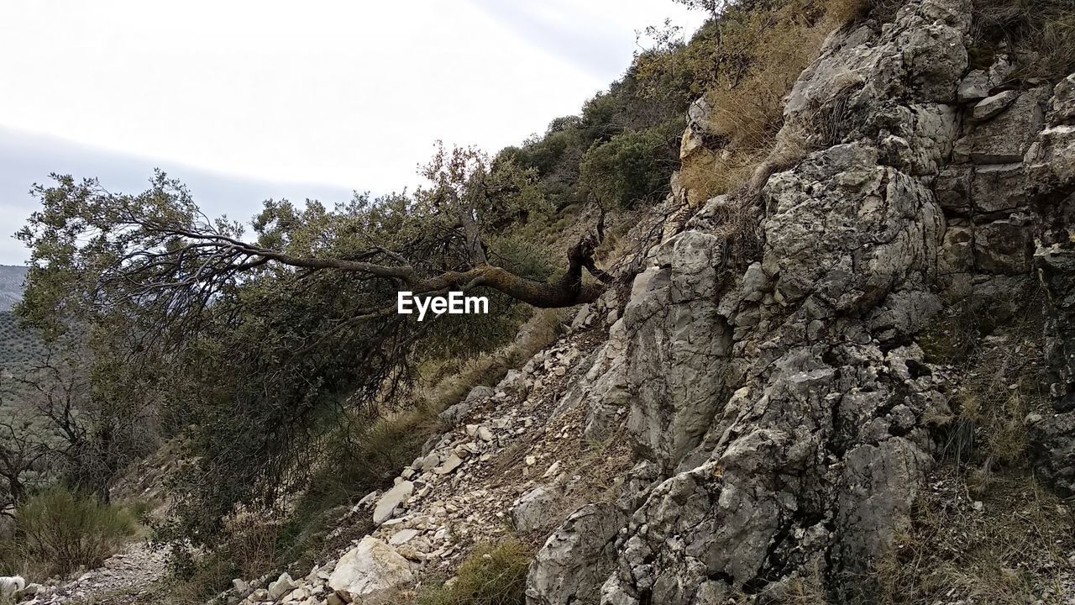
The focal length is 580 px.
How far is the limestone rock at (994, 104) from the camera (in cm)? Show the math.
Edges: (971, 117), (1017, 94)
True size ~ 33.0 cm
Size in pixels = sqrt((1017 - 971)**2 + (117 - 94)**2) = 51 px
Distance from the camera = focal length * true size / size in pixels = 580 * 33.0 / 51 = 375.3 cm
